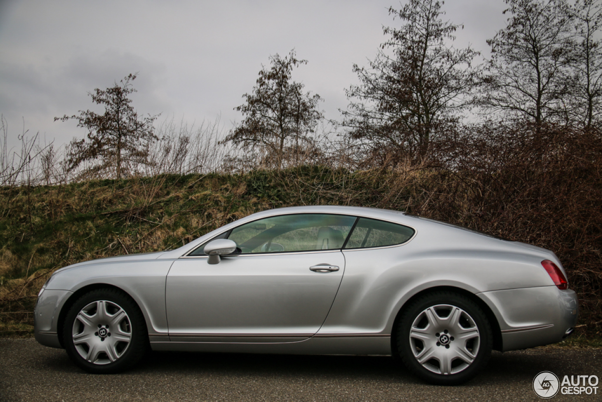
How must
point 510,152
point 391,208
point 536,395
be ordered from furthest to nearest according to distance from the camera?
point 391,208, point 510,152, point 536,395

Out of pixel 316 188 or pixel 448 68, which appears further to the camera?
pixel 448 68

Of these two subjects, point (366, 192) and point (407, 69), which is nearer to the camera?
point (366, 192)

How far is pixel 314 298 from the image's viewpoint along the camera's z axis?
3.63 metres

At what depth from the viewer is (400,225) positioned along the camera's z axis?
385cm

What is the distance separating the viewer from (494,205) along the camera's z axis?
6883mm

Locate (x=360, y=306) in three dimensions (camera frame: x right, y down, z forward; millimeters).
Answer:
(469, 828, 3594)

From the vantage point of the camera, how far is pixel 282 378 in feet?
12.5

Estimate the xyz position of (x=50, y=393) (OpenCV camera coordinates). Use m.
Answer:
(-1.90, 1.46, 3.46)

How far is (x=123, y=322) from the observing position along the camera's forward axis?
12.9 feet

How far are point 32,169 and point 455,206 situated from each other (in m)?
10.3

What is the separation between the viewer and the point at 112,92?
20.0 m

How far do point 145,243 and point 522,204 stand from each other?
7103 mm

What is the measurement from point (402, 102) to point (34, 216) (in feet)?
46.0

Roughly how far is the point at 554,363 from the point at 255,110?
19549 mm

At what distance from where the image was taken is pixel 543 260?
3.55m

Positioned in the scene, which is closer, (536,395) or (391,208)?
(536,395)

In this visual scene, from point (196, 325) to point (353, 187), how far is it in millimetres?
7107

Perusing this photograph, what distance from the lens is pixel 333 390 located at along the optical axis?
3.51 metres

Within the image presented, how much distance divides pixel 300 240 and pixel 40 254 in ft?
25.2

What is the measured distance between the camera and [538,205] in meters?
6.50

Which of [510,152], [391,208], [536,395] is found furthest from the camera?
[391,208]

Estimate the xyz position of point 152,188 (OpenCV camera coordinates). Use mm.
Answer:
(-3647, -295, 11211)
